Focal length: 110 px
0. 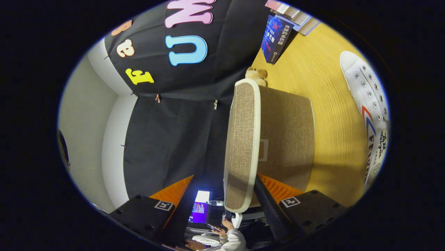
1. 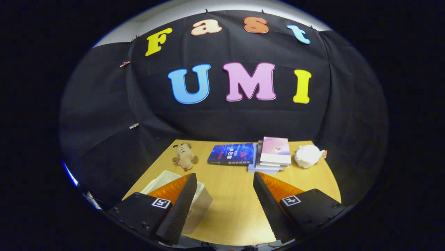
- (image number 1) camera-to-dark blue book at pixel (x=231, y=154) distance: 67.1 centimetres
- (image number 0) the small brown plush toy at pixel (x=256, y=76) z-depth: 49.1 centimetres
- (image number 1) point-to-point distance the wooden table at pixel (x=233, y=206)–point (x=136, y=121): 116.6 centimetres
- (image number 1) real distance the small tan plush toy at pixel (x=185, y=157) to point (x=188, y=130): 38.2 centimetres
